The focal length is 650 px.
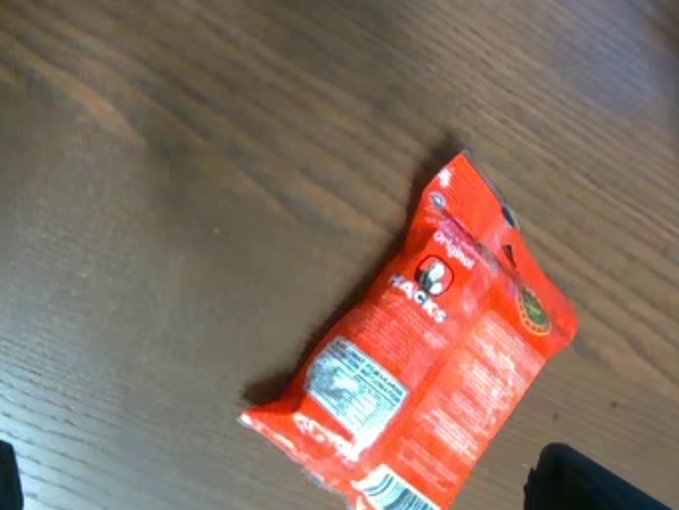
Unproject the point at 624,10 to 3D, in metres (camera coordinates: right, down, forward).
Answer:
(0.161, -0.139, 0.385)

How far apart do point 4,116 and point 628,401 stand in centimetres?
35.9

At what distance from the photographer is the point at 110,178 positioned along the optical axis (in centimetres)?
28.5

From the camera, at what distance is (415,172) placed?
33.8 cm

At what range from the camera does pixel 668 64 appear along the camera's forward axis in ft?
1.298

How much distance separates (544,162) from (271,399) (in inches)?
7.68

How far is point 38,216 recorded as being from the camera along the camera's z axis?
0.898ft

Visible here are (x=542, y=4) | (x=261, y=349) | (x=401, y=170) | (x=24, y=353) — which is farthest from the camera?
(x=542, y=4)

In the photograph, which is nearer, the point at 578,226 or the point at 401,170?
the point at 401,170

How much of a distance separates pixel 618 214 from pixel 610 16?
0.367ft

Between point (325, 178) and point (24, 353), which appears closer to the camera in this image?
point (24, 353)

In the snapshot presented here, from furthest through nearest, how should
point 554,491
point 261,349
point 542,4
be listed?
point 542,4, point 261,349, point 554,491

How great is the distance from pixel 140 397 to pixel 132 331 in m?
0.030

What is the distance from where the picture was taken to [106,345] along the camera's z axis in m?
0.284

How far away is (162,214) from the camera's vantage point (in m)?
0.293

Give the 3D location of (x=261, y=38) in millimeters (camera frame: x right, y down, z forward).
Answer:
(-39, -105, 310)

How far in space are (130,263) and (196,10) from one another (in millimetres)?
123

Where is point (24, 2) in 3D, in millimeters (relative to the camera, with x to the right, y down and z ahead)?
(-140, -112, 272)

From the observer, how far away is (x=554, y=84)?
368 millimetres

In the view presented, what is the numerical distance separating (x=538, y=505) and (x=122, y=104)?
0.252m

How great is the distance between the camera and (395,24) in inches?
13.20

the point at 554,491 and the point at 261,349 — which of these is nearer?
the point at 554,491

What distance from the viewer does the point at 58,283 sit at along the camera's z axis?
277 mm
